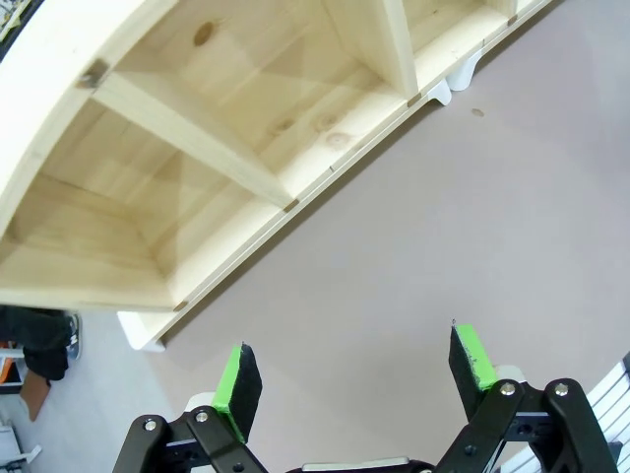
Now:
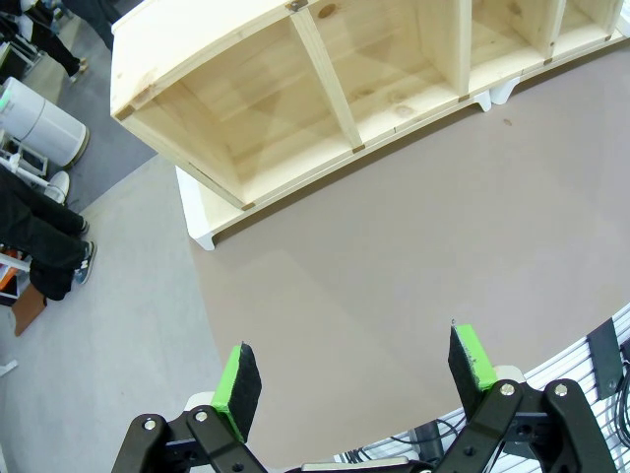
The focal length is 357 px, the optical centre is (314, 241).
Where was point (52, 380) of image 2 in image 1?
[77, 459]
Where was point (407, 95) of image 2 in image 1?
[337, 116]
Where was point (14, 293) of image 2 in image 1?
[18, 380]
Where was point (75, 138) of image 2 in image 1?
hidden
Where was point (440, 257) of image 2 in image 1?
[426, 318]
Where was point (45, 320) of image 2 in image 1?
[54, 401]
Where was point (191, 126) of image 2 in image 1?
[78, 241]
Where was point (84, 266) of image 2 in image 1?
[74, 341]
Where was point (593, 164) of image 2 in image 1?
[594, 142]
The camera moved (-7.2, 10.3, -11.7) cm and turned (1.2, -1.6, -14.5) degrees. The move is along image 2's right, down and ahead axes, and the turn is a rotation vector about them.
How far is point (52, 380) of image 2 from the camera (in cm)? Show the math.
Match in image 1: (77, 459)
Lens distortion: too large to triangulate
Estimated depth: about 173.6 cm
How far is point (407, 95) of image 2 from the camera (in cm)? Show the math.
Match in image 1: (337, 116)
Lens distortion: too large to triangulate
Estimated depth: about 50.8 cm
